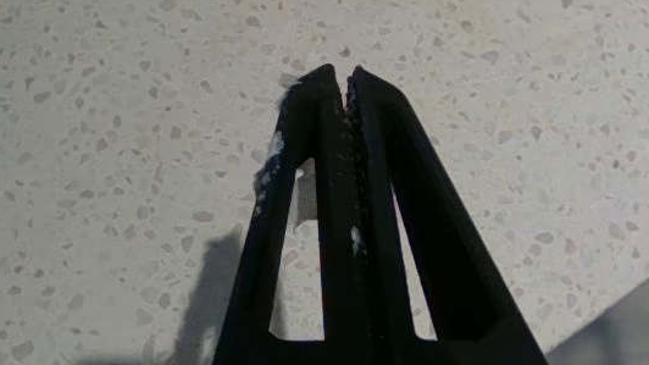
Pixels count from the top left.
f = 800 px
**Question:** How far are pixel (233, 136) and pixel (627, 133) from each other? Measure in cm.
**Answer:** 11.7 cm

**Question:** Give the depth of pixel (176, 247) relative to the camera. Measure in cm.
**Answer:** 22.2 cm

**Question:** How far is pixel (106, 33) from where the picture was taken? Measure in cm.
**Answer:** 24.2 cm

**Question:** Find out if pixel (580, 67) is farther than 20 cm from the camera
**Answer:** yes

